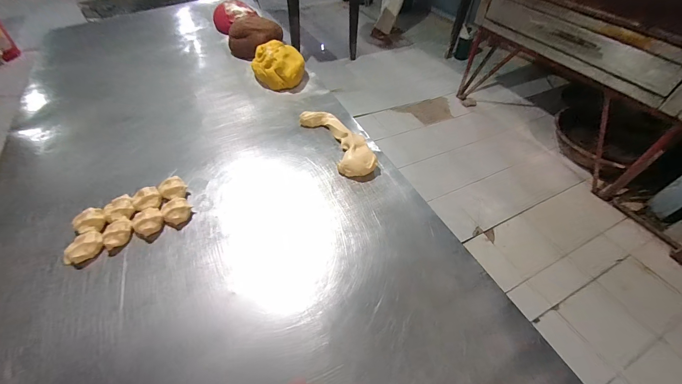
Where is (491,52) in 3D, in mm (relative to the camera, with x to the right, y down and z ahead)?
(1205, -1120, 2337)

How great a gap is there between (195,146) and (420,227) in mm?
655

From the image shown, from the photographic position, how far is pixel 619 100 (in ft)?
5.263

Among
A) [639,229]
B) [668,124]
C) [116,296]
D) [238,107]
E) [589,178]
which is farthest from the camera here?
[589,178]

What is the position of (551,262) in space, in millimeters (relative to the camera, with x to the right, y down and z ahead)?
(1130, 379, 1564)

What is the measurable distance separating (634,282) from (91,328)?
211.5 cm

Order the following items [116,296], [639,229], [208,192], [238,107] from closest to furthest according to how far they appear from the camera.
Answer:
[116,296], [208,192], [238,107], [639,229]

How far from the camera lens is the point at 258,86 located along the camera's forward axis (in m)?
1.027

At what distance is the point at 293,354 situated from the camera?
503 millimetres

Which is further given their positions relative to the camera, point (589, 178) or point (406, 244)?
point (589, 178)

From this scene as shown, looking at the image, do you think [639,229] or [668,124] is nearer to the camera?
[668,124]

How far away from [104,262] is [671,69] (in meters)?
2.268

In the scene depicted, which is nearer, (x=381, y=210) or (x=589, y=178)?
(x=381, y=210)

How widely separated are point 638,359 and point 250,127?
1.707 meters

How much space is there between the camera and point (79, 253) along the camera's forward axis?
59.7 centimetres

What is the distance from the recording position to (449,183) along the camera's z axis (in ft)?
5.677

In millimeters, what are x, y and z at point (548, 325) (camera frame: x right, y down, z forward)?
(948, 611, 1331)

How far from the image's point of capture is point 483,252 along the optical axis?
158.3cm

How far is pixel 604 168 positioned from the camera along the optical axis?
69.21 inches

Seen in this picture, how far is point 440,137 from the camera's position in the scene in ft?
6.952

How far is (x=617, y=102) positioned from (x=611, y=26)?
0.409 m

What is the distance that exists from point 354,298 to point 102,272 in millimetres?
512

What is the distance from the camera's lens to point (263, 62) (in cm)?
99.8
